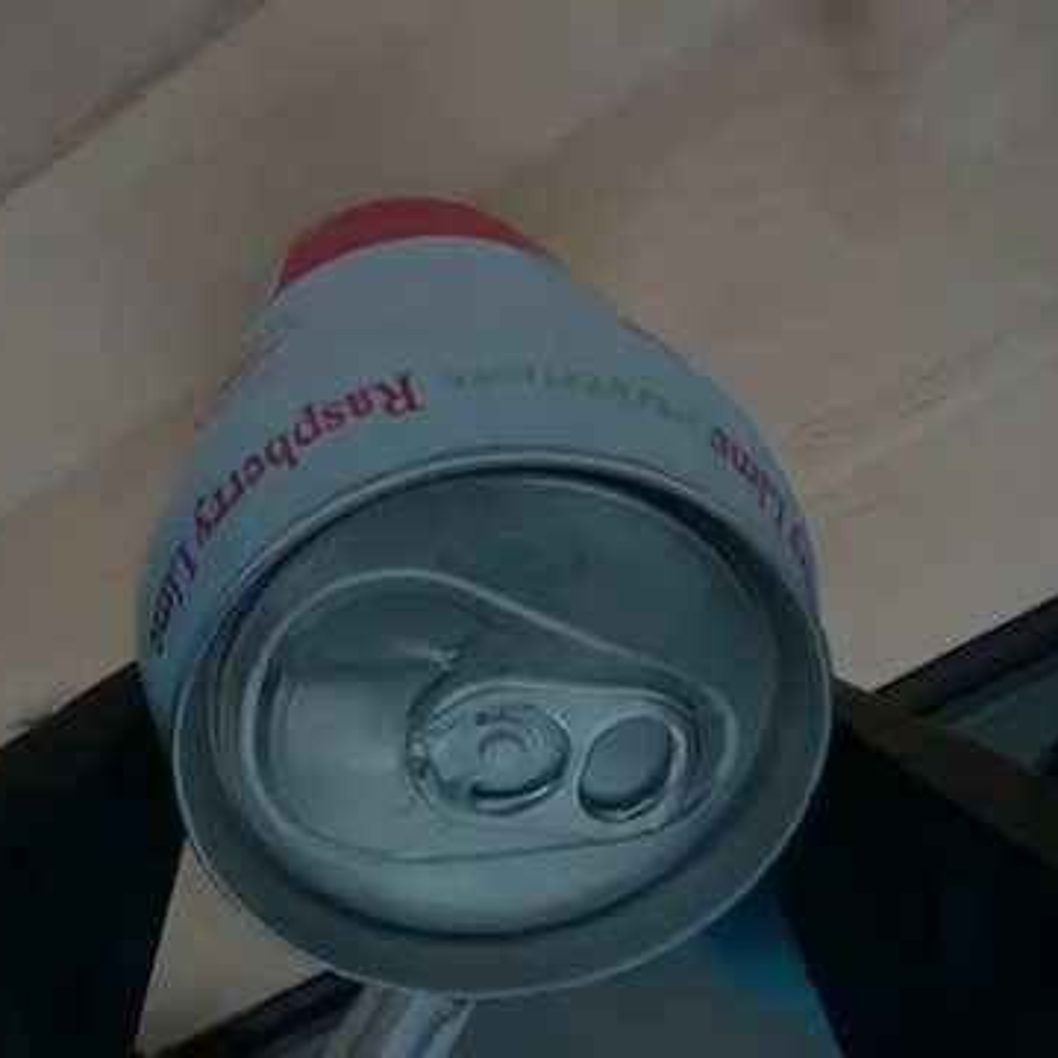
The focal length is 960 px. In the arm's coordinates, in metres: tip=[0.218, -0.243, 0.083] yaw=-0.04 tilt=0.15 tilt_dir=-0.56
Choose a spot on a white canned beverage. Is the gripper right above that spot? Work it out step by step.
White canned beverage: at (483, 648)
Where the gripper would land: (476, 704)
Error right in the picture ≈ -0.005 m
Error up in the picture ≈ 0.023 m
Picture right, in the arm's axes = (cos(yaw), sin(yaw)) = (cos(-0.04), sin(-0.04)) = (0.999, -0.040)
Picture up, in the arm's axes = (-sin(yaw), cos(yaw)) = (0.040, 0.999)
Move = error right × picture right + error up × picture up = -0.005 × (0.999, -0.040) + 0.023 × (0.040, 0.999) = (-0.004, 0.023) m
Target = tip + move = (0.218, -0.243) + (-0.004, 0.023) = (0.214, -0.220) m
Distance to move = √((-0.004)² + 0.023²) = 0.023 m
Lined up (within 0.02 m)? 0.023 ≥ 0.02, so no
